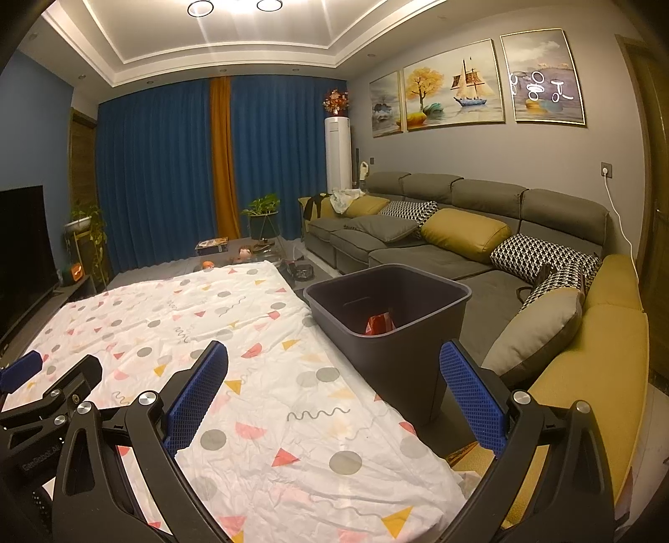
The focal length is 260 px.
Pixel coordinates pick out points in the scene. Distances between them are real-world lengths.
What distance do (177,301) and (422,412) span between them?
0.565 meters

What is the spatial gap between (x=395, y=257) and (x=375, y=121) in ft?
7.074

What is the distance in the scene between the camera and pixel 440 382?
1.310ft

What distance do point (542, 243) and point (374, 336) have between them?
1.324 meters

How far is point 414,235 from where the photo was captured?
1.855m

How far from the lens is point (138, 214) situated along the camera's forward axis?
250.6 cm

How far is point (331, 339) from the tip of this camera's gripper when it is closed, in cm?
26.6

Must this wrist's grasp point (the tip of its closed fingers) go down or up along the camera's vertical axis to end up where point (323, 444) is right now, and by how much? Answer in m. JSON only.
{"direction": "down", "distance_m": 0.136}

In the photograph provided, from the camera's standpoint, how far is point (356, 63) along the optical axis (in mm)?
2435

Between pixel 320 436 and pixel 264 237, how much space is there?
1316 mm

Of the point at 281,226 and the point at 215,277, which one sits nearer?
the point at 215,277

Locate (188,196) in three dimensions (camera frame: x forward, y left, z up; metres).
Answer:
(2.754, 1.781, 0.962)

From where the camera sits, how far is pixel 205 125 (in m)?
2.552

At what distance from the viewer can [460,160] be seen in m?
1.865

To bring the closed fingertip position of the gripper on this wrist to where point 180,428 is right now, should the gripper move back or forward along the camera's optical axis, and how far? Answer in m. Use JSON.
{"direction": "back", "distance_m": 0.071}

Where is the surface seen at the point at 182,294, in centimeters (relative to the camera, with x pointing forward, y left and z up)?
(55.4, 36.5, -5.0)

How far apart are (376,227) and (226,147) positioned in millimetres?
2230

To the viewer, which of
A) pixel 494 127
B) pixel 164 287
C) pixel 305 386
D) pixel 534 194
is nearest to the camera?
pixel 305 386

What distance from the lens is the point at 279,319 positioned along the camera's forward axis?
0.452 metres

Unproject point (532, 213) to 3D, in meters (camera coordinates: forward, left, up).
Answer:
(1.230, -1.246, 0.378)

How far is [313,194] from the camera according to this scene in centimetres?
346.5

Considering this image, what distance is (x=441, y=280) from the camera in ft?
1.410

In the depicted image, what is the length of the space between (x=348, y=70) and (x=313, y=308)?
3.560 meters

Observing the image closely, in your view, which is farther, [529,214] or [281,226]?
[281,226]

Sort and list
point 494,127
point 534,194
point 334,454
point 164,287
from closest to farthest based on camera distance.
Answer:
point 334,454 → point 164,287 → point 534,194 → point 494,127

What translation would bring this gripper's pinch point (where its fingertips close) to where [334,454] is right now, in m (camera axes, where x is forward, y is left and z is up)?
(0.079, -0.001, -0.140)

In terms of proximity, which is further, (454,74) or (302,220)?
(302,220)
